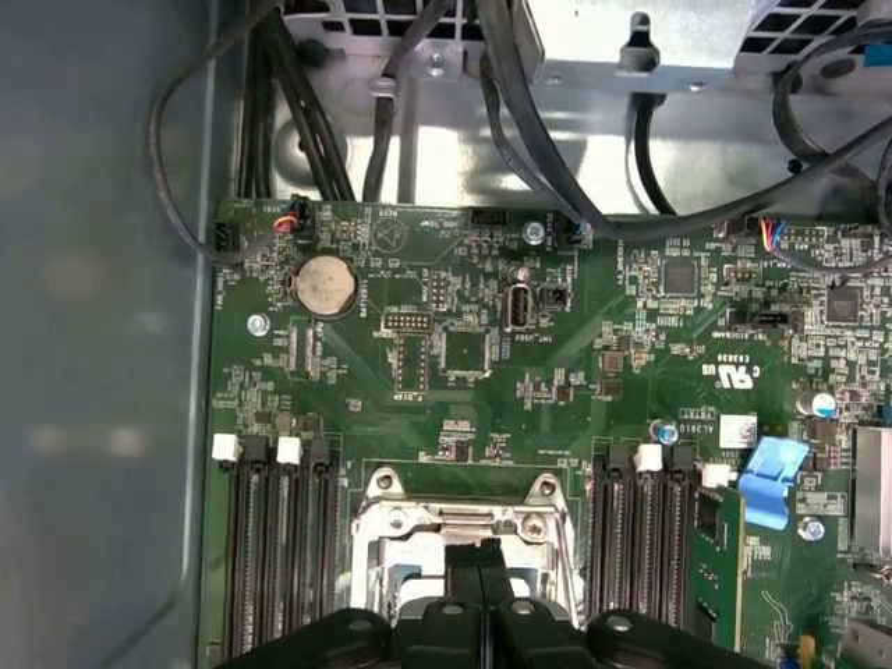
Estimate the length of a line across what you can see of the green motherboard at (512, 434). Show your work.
Actual size ≈ 22.4 cm
Opposite edges: (209, 433), (853, 436)
Apparent size = √((853 - 209)² + (436 - 433)²) = 644 px
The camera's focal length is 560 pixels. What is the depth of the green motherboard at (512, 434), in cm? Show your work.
Distance from the camera = focal length × actual size / apparent size = 560 × 22.4 / 644 = 19.5 cm
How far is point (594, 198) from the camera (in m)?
0.207
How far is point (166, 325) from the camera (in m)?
0.166
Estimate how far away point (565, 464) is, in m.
0.191
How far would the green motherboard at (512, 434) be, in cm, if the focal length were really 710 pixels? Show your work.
Distance from the camera = focal length × actual size / apparent size = 710 × 22.4 / 644 = 24.7 cm
